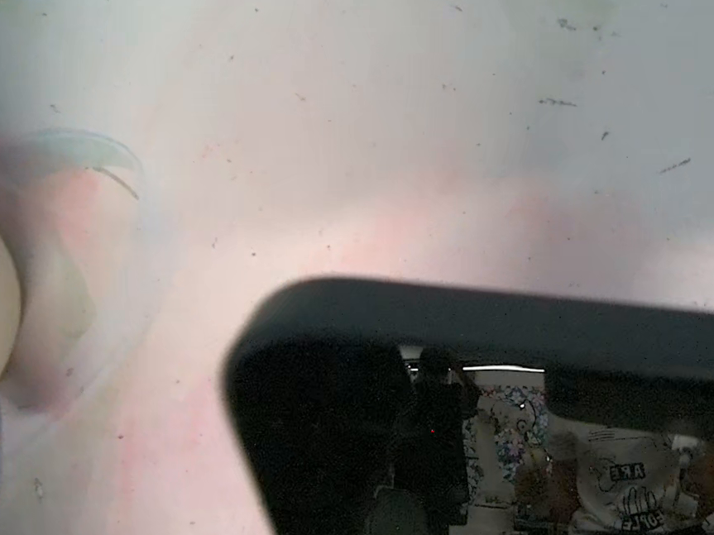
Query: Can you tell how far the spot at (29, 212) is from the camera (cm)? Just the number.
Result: 23.0
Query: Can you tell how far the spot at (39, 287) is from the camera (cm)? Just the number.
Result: 23.1
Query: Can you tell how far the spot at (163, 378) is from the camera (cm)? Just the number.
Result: 21.5
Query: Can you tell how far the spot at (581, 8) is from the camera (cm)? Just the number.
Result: 15.6
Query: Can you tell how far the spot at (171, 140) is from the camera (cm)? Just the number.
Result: 20.9
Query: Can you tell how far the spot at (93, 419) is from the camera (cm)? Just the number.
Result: 22.6
